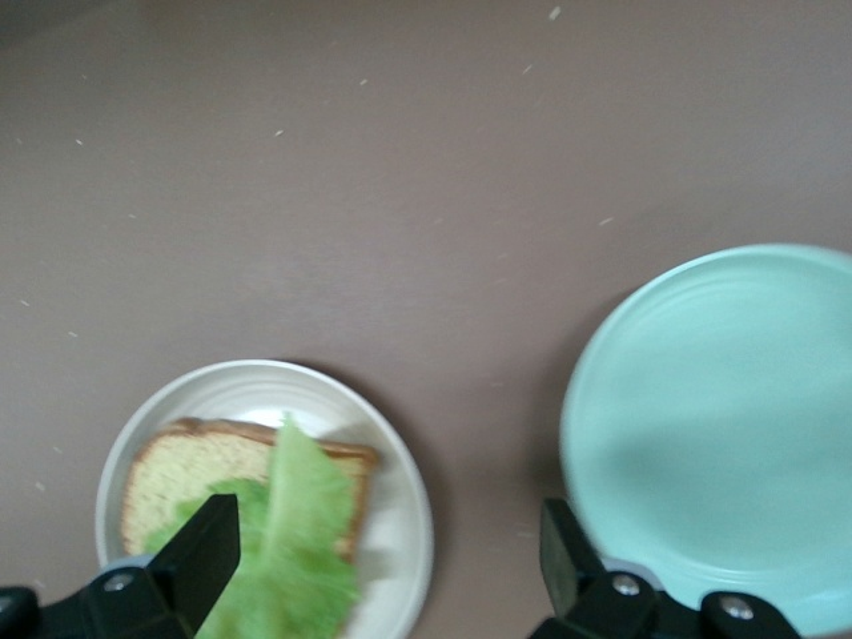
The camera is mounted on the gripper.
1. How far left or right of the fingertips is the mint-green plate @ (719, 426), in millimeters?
171 mm to the right, more or less.
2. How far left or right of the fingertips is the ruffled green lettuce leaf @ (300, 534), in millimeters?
54 mm to the left, more or less.
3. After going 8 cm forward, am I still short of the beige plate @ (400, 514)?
Yep
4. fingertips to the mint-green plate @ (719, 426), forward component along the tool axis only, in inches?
Looks like 4.5 in.
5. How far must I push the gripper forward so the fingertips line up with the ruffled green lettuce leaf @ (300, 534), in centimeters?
9.2 cm ahead.
